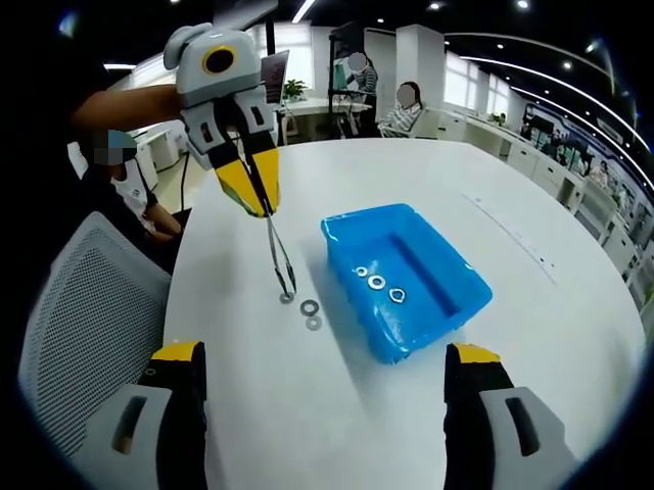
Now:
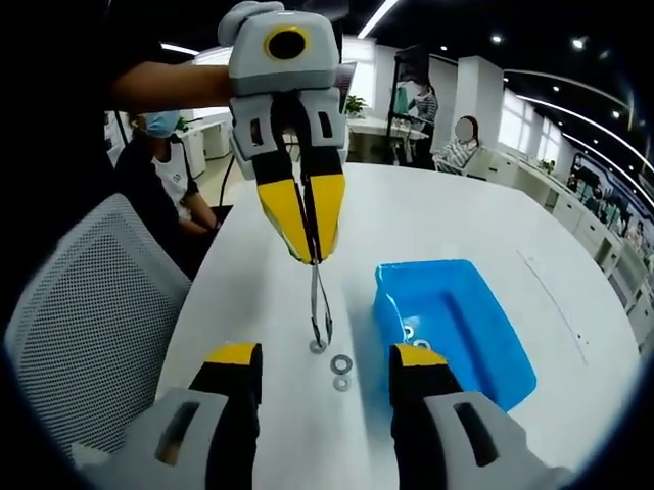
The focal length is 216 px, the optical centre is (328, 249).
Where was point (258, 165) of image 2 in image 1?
[212, 156]
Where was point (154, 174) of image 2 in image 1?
[116, 193]
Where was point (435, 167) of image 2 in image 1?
[381, 135]
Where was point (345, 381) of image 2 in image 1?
[316, 321]
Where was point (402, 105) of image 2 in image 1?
[340, 81]
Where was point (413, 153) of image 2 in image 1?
[358, 125]
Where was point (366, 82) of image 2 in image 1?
[304, 64]
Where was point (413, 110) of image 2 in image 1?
[352, 84]
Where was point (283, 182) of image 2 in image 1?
[233, 163]
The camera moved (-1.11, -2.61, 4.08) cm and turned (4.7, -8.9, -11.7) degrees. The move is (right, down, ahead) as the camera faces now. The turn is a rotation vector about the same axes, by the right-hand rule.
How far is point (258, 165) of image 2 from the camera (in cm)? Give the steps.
In image 1: (212, 156)
Lens distortion: too large to triangulate
Estimated depth ≈ 11.3 cm
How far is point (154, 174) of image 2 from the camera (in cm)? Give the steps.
In image 1: (116, 193)
Lens distortion: too large to triangulate
Estimated depth ≈ 45.3 cm
